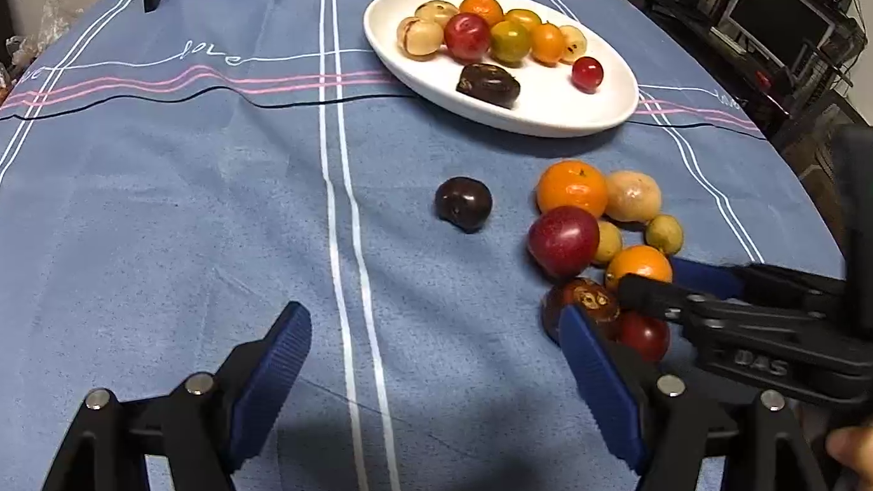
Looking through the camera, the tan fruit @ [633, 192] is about 225 mm away.
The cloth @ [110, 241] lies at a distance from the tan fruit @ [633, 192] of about 320 mm.
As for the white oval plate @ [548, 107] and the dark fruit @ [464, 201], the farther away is the white oval plate.
